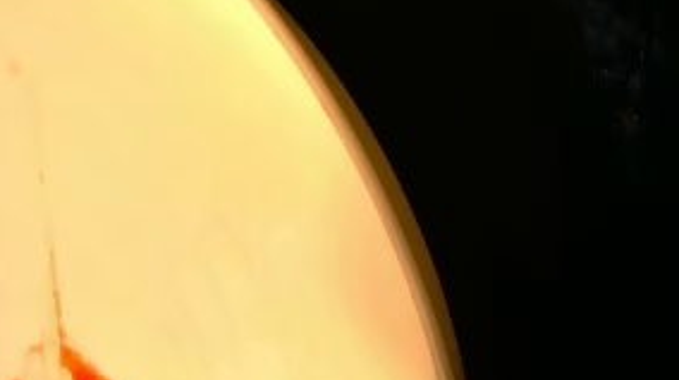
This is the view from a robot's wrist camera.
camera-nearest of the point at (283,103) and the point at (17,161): the point at (283,103)
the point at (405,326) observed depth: 10.8 centimetres
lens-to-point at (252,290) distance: 12.1 centimetres
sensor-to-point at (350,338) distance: 11.4 centimetres
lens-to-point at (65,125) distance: 13.3 centimetres
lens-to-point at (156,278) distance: 12.9 centimetres
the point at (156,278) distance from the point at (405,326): 4.4 centimetres
